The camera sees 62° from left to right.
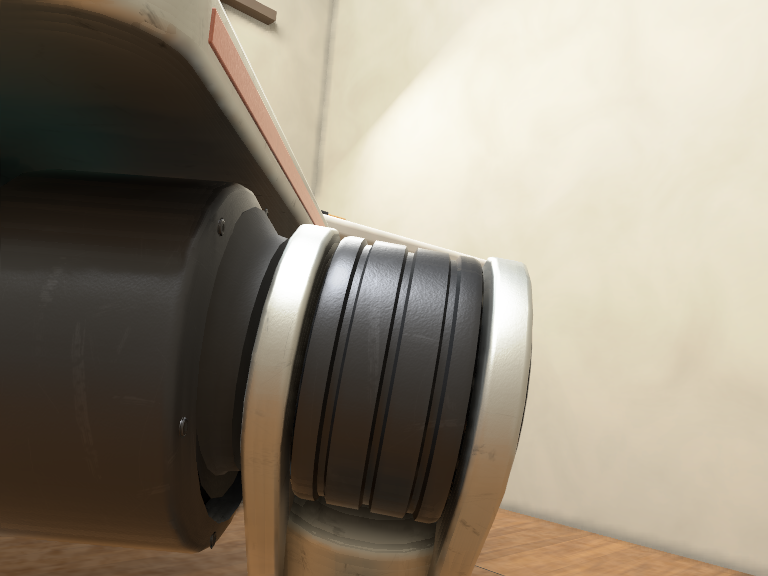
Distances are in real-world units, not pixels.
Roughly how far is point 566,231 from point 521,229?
0.196 metres

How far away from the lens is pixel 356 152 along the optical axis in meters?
3.260

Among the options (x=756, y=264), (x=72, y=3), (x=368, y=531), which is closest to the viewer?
(x=72, y=3)

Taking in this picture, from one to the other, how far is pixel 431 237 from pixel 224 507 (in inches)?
102.28

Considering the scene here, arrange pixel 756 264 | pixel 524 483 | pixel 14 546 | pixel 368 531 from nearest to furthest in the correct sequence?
pixel 368 531
pixel 14 546
pixel 756 264
pixel 524 483

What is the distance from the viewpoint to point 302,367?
19.5cm

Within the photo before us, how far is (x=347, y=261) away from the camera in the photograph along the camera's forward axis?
0.196m

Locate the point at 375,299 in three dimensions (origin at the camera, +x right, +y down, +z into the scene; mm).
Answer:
(-2, 3, 186)

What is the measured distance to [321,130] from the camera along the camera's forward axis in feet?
11.523

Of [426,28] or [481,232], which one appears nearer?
[481,232]

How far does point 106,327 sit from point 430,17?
3129 mm

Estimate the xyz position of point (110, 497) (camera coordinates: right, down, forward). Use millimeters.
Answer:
(-74, 56, 172)

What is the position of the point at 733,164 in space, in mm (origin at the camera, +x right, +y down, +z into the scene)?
(1058, -374, 1928)

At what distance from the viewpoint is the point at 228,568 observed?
144.4 cm

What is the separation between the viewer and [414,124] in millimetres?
2976

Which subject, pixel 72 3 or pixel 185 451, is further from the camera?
pixel 185 451

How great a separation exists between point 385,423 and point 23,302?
0.333 feet

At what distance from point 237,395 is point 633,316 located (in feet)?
6.840

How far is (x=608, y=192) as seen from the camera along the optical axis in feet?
7.259

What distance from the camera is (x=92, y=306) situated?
0.166 meters

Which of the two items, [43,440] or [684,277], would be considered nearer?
[43,440]

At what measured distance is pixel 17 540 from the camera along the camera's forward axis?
151.9 cm

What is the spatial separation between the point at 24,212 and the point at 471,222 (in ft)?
8.249
